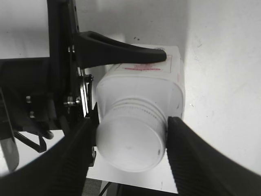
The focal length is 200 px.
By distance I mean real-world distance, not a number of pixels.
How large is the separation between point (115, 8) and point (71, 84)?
0.092 meters

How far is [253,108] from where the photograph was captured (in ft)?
0.690

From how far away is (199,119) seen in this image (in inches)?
9.15

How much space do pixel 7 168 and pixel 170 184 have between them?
0.782 feet

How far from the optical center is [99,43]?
15.2 cm

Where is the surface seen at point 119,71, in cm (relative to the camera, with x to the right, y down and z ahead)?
(-0.8, -1.3, 13.7)

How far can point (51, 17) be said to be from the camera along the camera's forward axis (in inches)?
5.97

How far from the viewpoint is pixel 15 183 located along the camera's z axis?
0.061 m

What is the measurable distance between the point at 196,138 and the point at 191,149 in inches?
0.41

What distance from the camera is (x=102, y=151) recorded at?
11.4 cm

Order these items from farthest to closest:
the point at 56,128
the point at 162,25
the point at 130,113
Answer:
the point at 162,25
the point at 56,128
the point at 130,113

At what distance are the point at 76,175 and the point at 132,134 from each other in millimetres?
34

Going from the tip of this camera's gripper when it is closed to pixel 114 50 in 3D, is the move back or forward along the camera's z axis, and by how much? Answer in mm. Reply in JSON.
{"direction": "forward", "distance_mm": 34}

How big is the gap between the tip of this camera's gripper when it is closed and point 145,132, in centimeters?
1.8

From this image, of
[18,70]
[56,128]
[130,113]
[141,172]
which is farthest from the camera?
[141,172]

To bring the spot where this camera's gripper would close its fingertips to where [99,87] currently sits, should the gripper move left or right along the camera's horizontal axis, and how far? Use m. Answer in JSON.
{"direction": "left", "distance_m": 0.020}

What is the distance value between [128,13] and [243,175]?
0.174 meters

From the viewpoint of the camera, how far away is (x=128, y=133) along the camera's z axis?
0.353 feet

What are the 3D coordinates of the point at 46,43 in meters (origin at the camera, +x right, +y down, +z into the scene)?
(-0.099, -0.056, 0.236)

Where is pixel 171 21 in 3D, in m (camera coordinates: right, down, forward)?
(0.039, -0.066, 0.192)

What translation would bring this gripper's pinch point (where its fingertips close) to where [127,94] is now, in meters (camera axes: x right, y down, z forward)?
(-0.001, -0.023, 0.004)

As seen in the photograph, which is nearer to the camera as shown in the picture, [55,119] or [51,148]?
[51,148]

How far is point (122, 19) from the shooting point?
0.203 meters

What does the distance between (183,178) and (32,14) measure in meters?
0.225

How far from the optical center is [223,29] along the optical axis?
0.603ft

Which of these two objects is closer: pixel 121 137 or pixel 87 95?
pixel 121 137

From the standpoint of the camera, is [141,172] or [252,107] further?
[141,172]
